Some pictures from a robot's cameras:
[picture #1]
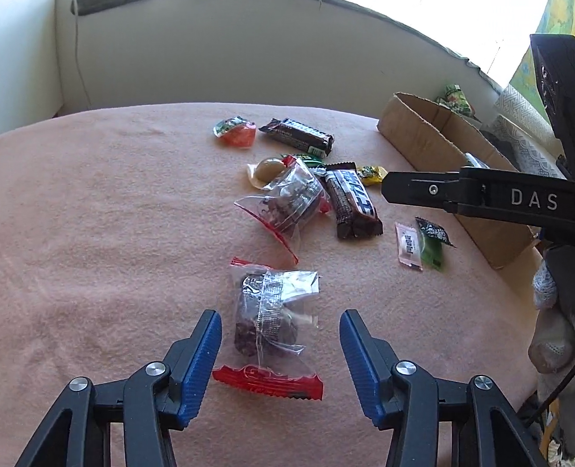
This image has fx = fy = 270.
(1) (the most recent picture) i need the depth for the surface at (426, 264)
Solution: about 20.4 centimetres
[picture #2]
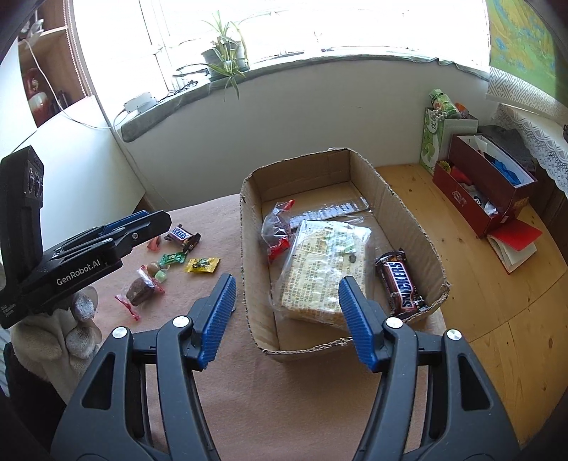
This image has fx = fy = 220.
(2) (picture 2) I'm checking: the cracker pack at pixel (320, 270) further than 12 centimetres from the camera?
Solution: yes
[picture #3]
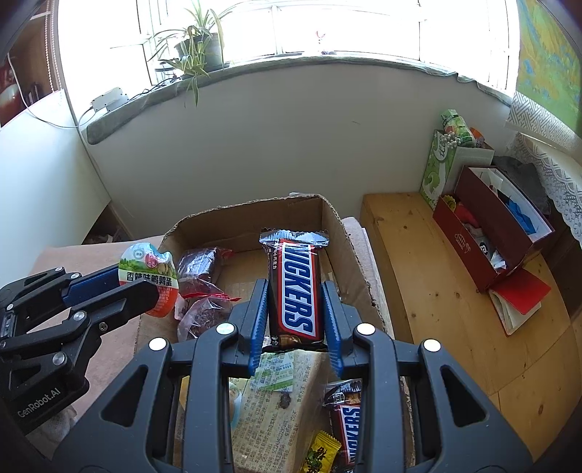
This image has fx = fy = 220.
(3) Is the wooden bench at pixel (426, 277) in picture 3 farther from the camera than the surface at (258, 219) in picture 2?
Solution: yes
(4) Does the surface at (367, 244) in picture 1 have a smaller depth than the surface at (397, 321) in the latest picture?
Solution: yes
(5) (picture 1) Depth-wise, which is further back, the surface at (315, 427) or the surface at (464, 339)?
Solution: the surface at (464, 339)
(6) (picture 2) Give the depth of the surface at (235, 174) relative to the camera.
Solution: about 78.2 centimetres
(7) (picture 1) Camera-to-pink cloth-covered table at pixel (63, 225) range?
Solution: about 15.0 centimetres
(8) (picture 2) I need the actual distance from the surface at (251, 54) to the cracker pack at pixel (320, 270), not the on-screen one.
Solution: about 137.8 centimetres
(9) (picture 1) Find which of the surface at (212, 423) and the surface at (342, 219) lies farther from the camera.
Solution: the surface at (342, 219)
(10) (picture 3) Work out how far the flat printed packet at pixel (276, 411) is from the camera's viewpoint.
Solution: about 10.8 centimetres
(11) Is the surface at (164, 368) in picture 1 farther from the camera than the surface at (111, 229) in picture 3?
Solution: no
